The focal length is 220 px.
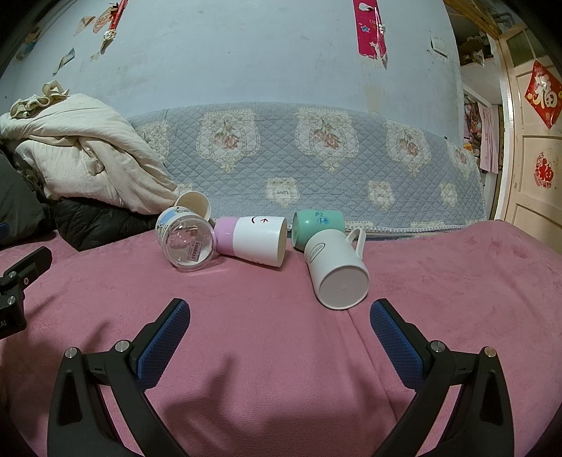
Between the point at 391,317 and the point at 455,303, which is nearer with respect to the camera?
the point at 391,317

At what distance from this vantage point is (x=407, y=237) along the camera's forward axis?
1.759 ft

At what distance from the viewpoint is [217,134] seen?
566 mm

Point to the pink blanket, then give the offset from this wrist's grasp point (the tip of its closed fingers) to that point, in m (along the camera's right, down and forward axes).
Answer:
[281, 352], offset (-0.001, 0.070, 0.051)

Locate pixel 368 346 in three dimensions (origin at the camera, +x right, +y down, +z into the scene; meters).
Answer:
(0.097, 0.120, 0.202)

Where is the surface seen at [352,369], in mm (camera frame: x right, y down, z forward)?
(67, 124, 167)

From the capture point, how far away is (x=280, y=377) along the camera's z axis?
0.15 meters

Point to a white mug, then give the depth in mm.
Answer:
(335,269), 252 mm

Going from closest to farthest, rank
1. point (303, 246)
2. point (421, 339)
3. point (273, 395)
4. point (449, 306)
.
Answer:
point (421, 339)
point (273, 395)
point (449, 306)
point (303, 246)

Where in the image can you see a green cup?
[316,222]

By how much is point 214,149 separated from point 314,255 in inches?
17.90

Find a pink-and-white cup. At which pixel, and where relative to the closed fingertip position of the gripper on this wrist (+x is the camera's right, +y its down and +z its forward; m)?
[251, 239], offset (-0.044, -0.032, 0.180)

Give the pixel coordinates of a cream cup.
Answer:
[193, 204]

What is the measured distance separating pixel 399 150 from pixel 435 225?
265 mm

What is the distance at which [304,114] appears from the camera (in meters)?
0.56

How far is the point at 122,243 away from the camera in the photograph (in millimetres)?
330

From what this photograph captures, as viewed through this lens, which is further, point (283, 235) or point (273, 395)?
point (283, 235)

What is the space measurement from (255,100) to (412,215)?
624 millimetres

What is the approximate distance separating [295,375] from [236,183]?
514 mm

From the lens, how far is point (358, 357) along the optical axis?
0.18 meters

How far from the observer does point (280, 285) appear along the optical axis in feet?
0.94

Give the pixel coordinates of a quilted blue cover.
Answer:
[316,159]

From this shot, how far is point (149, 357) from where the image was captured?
62 millimetres
